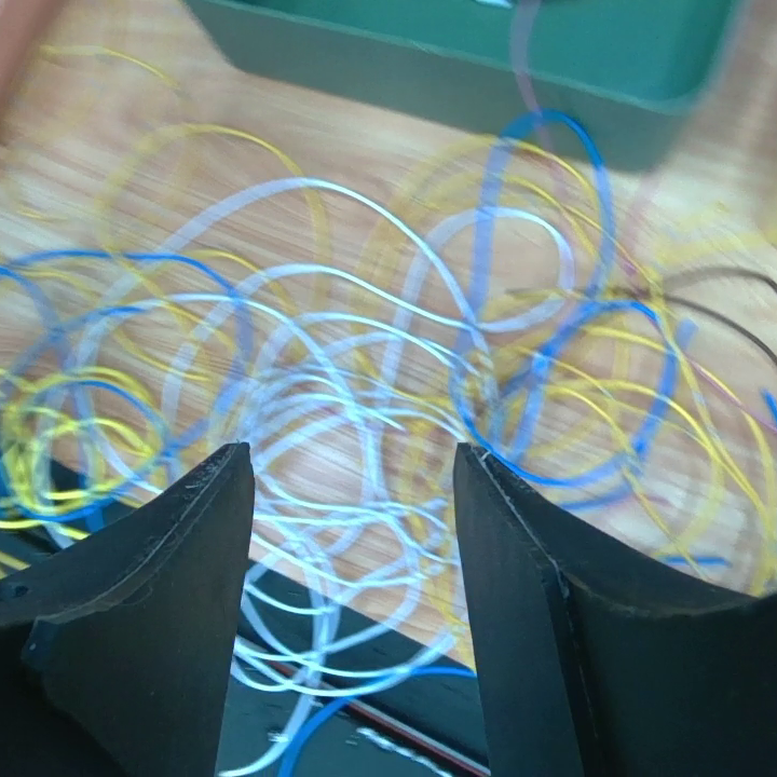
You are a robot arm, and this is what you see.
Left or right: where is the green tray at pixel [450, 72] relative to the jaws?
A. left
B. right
B
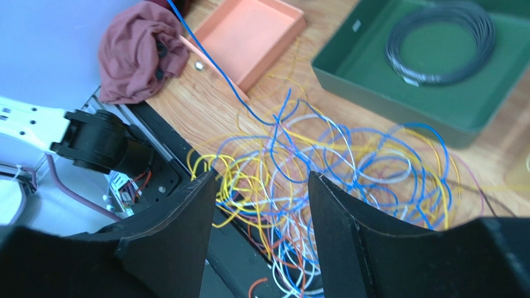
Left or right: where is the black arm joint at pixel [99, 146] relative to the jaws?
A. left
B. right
A
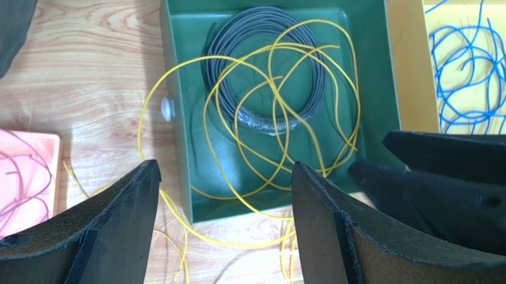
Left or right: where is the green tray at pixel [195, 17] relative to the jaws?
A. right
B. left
B
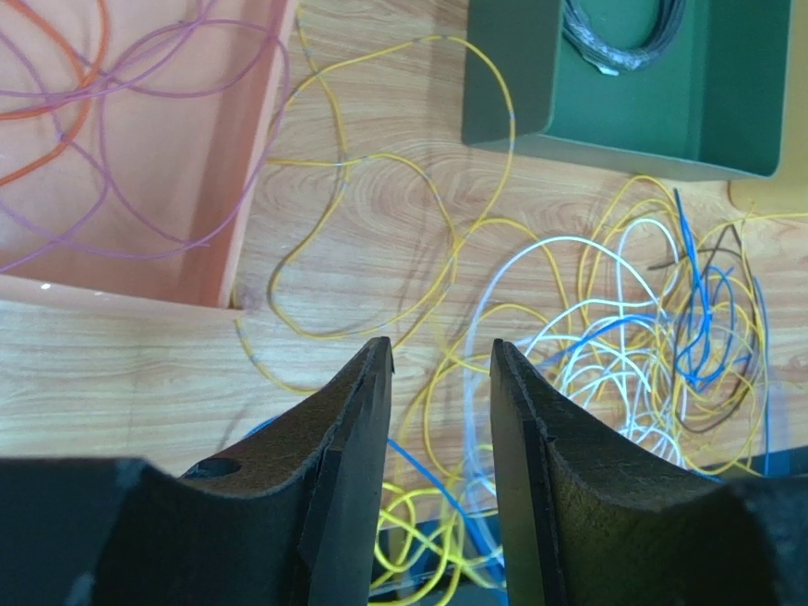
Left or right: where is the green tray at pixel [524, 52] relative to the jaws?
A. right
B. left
A
